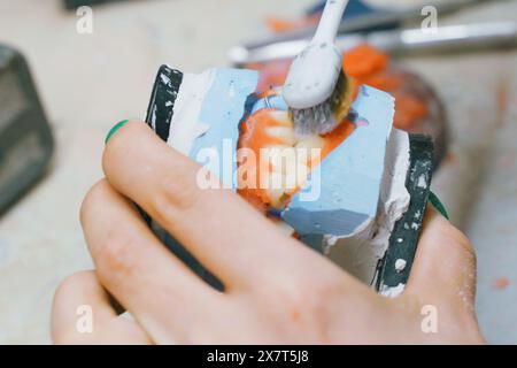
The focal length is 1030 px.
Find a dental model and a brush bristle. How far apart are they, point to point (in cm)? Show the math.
Dental model: pixel (305, 171), depth ≈ 28.3 cm
Brush bristle: pixel (325, 110), depth ≈ 28.6 cm
Gap across the image ≈ 1.8 cm
Depth gap = 28.6 - 28.3 = 0.3 cm
Distance = √(gap across the image² + depth gap²) = √(1.8² + 0.3²) = 1.8 cm
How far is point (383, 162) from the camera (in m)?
0.280
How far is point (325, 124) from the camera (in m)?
0.288
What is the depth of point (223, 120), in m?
0.290
